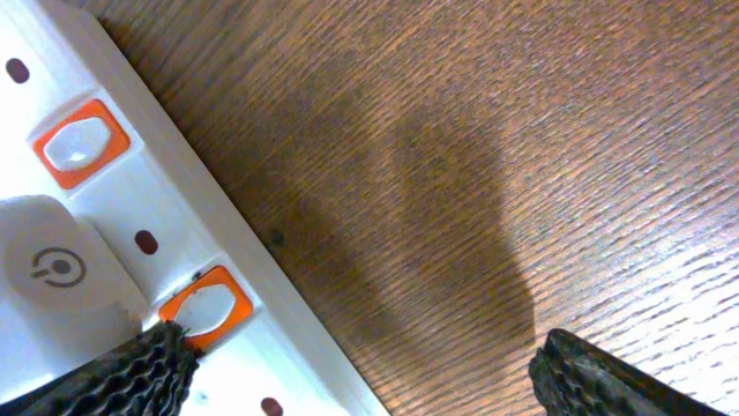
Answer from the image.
1. How far should I advance the hand so its fingertips are level with the orange-red switch seen at (x=206, y=306) in inches?
0.3 inches.
2. How far must I push the gripper forward so the fingertips line up with the socket seen at (x=104, y=208) in inches?
0.6 inches.
3. Which direction, left or right, aligns the end effector with the socket seen at (x=104, y=208)?
Left.
4. the move, not forward, that aims the claw at the orange-red switch seen at (x=206, y=306) in inches?
Left by 1.7 inches / up by 0.2 inches.
